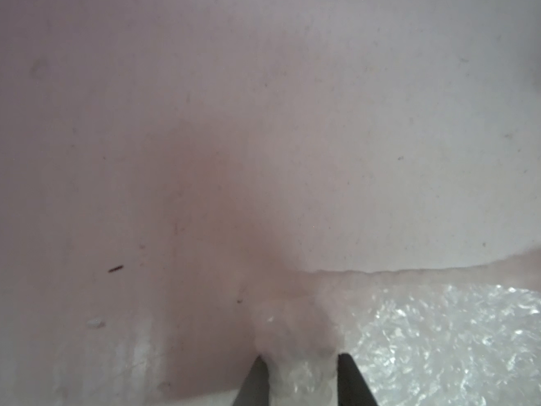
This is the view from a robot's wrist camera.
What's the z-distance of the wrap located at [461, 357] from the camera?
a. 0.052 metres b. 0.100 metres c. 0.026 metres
b.

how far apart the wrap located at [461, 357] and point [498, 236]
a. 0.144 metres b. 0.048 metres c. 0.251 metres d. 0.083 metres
b.

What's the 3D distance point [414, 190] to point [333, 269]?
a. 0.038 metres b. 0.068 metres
a.

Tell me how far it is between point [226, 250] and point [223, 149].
0.028 metres

